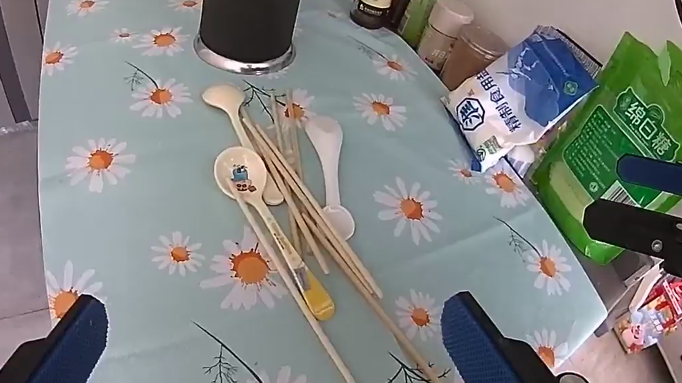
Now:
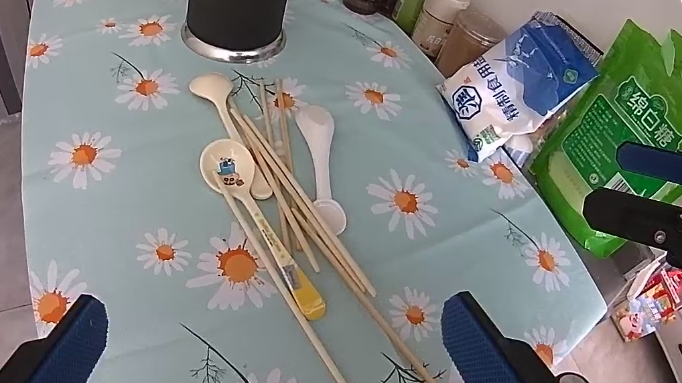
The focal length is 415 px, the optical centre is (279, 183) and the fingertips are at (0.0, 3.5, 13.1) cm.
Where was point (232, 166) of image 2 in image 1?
[245, 173]
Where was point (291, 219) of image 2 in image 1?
[302, 224]
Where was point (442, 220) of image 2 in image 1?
[446, 227]
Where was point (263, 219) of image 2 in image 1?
[275, 224]
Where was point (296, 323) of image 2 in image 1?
[306, 323]
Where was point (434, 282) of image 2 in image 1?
[438, 285]
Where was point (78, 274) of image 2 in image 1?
[94, 274]
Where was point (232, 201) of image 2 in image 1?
[244, 206]
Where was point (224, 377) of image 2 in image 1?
[236, 375]
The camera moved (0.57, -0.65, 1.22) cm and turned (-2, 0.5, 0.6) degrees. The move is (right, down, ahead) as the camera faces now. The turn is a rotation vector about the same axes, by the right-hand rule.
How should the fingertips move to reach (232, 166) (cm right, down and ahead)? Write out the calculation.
Same point in image 1: (245, 173)
Lens distortion: small
With the camera's turn undone = (245, 173) rotated by (2, -0.5, -0.6) degrees = (241, 159)
Shift in x = 241 - 232 = 9 px, too small to triangulate
Depth by eye ≈ 33.2 cm
Right of the camera = (x - centre x) · depth / focal length = (232 - 279) · 33.2 / 415 = -3.8 cm
Down from the camera = (y - centre y) · depth / focal length = (166 - 183) · 33.2 / 415 = -1.4 cm
Offset = (right, down, depth) - fingertips = (-3.8, -1.4, 33.2) - (0.0, 3.5, 13.1) = (-3.8, -4.9, 20.1) cm
If I closed now, would that point be between the fingertips? no
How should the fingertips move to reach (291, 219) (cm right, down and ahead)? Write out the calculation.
Same point in image 1: (302, 224)
Lens distortion: small
With the camera's turn undone = (302, 224) rotated by (2, -0.5, -0.6) degrees = (299, 209)
Shift in y = 209 - 219 = -10 px
Pixels from centre = 209 - 183 = 26 px
Depth = (focal length · move down - pixels from centre · move ahead) / shift = (415 · (-0.65) - 26 · 1.22) / (-10) = (-269.75 - 31.72) / (-10) = -301.47 / (-10) = 30.1 cm
Right of the camera = (x - centre x) · depth / focal length = (291 - 279) · 30.1 / 415 = 0.9 cm
Down from the camera = (y - centre y) · depth / focal length = (219 - 183) · 30.1 / 415 = 2.6 cm
Offset = (right, down, depth) - fingertips = (0.9, 2.6, 30.1) - (0.0, 3.5, 13.1) = (0.9, -0.9, 17.0) cm
If I closed now, would that point be between the fingertips? no
